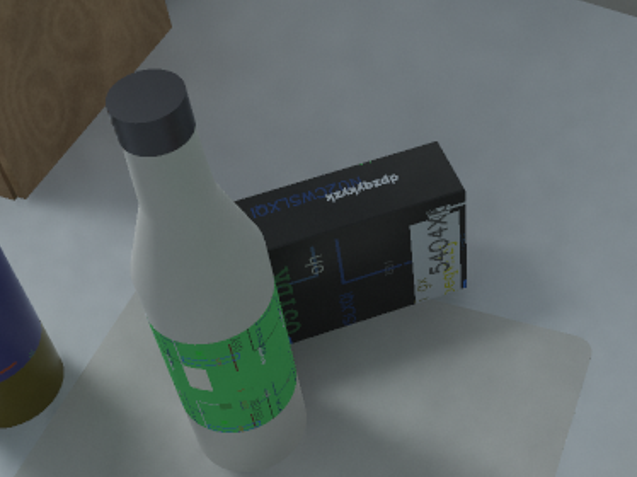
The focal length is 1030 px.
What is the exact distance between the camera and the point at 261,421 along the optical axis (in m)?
0.508

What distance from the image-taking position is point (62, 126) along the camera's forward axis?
27.97 inches

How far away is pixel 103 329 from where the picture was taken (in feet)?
2.015

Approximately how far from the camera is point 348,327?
593mm

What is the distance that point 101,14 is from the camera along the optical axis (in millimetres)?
718

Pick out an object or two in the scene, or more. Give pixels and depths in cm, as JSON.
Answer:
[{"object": "bottle", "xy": [205, 283], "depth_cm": 43.1}, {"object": "box", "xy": [363, 239], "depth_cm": 54.4}]

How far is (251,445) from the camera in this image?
520 mm

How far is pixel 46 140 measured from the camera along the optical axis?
699mm
